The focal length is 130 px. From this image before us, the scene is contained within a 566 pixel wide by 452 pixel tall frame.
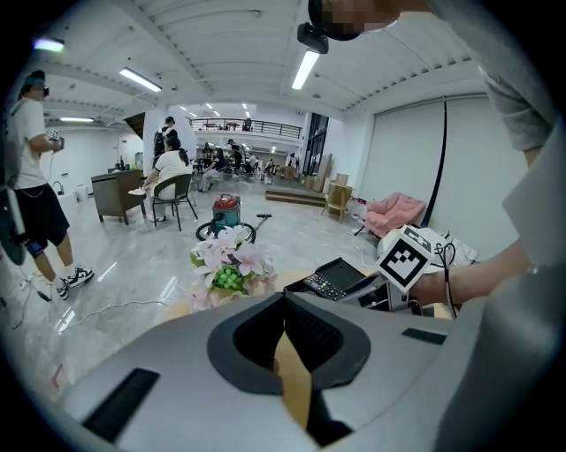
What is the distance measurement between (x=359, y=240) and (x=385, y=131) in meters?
2.42

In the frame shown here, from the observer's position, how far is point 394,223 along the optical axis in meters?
1.43

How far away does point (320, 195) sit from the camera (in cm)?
391.4

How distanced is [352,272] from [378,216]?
67.51 inches

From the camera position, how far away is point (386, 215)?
5.680 ft

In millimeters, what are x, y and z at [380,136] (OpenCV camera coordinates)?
(2137, -1999, 2162)

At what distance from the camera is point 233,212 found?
1.42 meters

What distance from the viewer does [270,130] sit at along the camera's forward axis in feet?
15.69

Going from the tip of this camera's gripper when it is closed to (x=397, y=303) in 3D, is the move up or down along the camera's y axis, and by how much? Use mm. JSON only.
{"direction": "down", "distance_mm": 59}

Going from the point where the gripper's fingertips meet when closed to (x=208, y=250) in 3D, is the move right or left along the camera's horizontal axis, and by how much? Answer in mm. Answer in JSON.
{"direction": "left", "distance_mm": 162}

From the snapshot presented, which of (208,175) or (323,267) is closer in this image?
(323,267)

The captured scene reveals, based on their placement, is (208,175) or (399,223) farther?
(208,175)

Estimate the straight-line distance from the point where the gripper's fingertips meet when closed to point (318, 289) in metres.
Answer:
0.21

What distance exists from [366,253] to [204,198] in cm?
332.9

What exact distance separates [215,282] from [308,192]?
13.197ft

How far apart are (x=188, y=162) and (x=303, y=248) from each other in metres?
1.75

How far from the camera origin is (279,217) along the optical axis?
7.659ft

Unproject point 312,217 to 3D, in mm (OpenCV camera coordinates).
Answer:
(607, -213, 2595)

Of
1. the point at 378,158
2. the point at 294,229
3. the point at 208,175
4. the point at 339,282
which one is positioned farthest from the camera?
the point at 208,175

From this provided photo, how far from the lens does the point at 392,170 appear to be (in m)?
2.00

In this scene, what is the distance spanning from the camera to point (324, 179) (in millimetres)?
4094

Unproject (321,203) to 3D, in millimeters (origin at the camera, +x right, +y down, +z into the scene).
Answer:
(1110, -701, 3634)

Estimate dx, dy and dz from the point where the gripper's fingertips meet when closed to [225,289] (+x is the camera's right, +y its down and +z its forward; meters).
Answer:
(-0.117, 0.066, 0.128)

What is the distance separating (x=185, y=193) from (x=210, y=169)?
6.498ft

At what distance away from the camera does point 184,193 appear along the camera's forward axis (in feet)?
4.84

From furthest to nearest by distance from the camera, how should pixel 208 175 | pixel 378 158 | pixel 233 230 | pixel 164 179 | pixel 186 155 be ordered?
pixel 208 175, pixel 378 158, pixel 186 155, pixel 164 179, pixel 233 230
